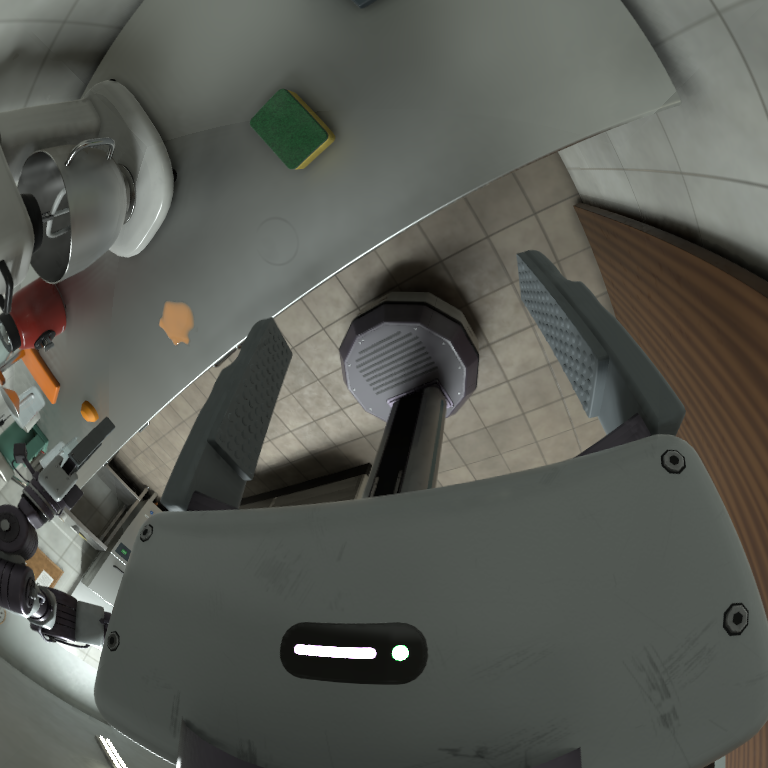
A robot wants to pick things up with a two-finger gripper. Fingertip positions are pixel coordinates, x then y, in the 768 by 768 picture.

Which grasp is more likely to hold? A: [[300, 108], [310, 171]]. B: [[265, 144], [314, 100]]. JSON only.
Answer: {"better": "B", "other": "finger_hits_object"}

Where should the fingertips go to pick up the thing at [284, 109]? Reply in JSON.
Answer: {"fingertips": [[294, 174], [332, 116]]}

